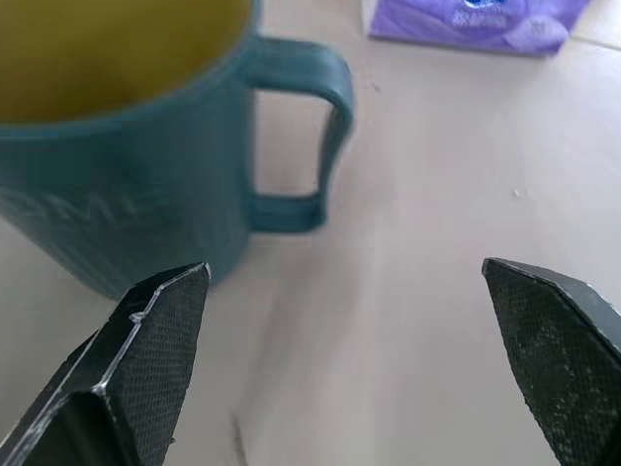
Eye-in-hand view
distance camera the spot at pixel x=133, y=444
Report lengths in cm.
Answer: The depth is 5.9 cm.
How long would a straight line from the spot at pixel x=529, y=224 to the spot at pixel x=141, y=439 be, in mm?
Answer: 178 mm or so.
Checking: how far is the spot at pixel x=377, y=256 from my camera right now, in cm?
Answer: It's 16.1 cm away.
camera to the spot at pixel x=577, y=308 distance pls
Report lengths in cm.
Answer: Maybe 6.8 cm.
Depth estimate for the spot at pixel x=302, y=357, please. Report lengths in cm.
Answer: The depth is 13.8 cm.
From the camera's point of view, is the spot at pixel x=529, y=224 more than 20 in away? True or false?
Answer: False
